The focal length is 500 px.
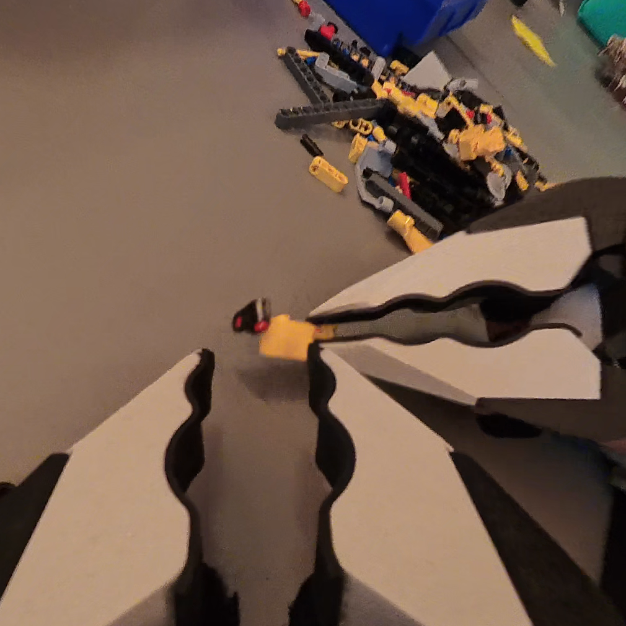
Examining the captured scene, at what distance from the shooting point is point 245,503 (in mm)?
163

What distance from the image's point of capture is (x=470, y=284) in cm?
19.0

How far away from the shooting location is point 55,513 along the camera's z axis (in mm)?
73

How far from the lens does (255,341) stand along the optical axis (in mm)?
210

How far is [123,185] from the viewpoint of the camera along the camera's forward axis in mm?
219

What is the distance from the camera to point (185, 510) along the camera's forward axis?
0.075 metres

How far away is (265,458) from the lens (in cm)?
17.9

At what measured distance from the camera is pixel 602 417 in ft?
0.582
